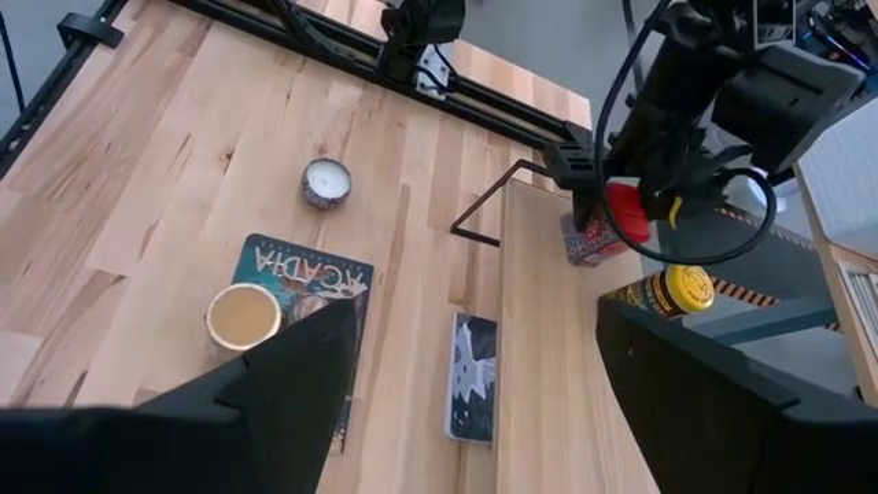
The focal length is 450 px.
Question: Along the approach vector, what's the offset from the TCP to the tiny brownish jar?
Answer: 275 mm

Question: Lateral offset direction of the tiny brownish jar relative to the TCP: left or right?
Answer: right

